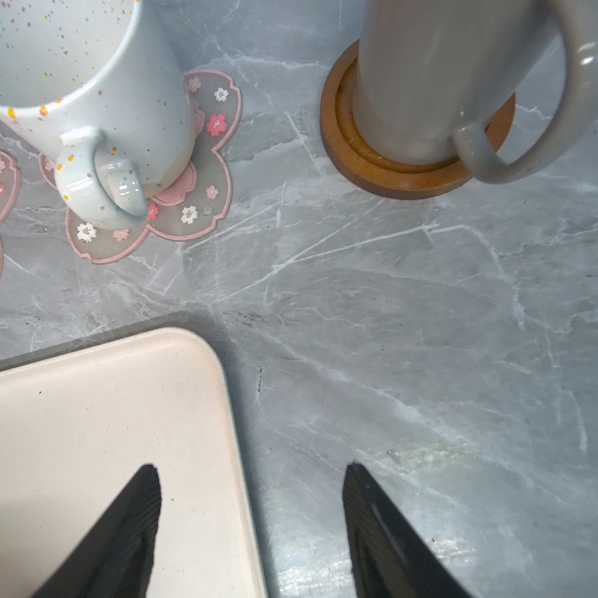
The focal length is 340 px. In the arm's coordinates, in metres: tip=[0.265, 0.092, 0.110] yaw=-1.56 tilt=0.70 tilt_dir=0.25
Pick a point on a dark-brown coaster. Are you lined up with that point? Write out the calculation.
Dark-brown coaster: at (358, 155)
Going straight down, the gripper lands at: (282, 422)
Error right in the image ~ 0.051 m
Error up in the image ~ 0.144 m
Image right, in the arm's axes = (cos(yaw), sin(yaw)) = (cos(-1.56), sin(-1.56)) = (0.011, -1.000)
Image up, in the arm's axes = (-sin(yaw), cos(yaw)) = (1.000, 0.011)
Move = error right * image right + error up * image up = 0.051 * (0.011, -1.000) + 0.144 * (1.000, 0.011) = (0.145, -0.049) m
Goal = tip + move = (0.265, 0.092) + (0.145, -0.049) = (0.410, 0.043) m
Length of the move = sqrt(0.145**2 + (-0.049)**2) = 0.153 m
Lined up (within 0.02 m)? 0.153 >= 0.02, so no
